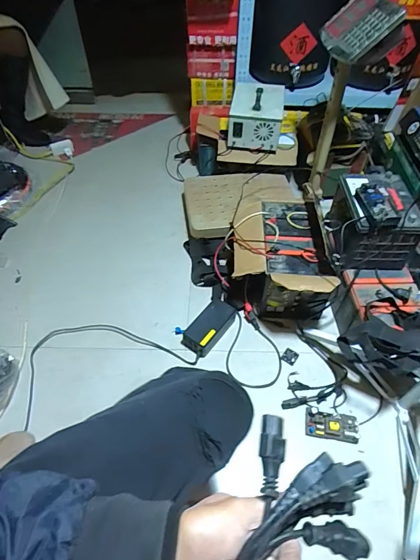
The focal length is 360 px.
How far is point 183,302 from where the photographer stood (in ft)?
3.688

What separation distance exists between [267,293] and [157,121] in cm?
121.4

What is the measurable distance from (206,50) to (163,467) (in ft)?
4.600

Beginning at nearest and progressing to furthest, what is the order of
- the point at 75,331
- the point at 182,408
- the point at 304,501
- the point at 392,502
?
the point at 304,501 → the point at 182,408 → the point at 392,502 → the point at 75,331

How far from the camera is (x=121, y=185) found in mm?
1411

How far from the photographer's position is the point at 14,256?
3.996 feet

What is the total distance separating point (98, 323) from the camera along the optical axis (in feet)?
3.457

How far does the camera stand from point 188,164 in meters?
1.597

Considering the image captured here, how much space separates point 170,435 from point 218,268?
789 millimetres

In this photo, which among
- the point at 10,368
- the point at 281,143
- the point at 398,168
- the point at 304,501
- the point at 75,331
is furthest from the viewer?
the point at 281,143

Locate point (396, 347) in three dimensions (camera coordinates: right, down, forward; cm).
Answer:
(43.2, 15.7, 82.4)

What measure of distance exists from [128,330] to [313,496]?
2.690ft

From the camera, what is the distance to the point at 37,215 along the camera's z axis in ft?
4.367

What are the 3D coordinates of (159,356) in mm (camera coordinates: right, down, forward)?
(-143, 217, 1010)

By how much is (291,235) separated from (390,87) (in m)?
0.790

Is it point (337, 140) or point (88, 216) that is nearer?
point (337, 140)

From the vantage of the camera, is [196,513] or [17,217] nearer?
[196,513]

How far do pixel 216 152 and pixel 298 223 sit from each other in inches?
20.83

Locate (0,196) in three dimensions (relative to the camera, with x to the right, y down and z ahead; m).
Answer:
(-0.757, -0.304, 1.289)

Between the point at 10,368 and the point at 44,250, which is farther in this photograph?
the point at 44,250

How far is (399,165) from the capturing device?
1184mm

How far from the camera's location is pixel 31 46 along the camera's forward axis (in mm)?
1319

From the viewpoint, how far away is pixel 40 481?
30.9 cm
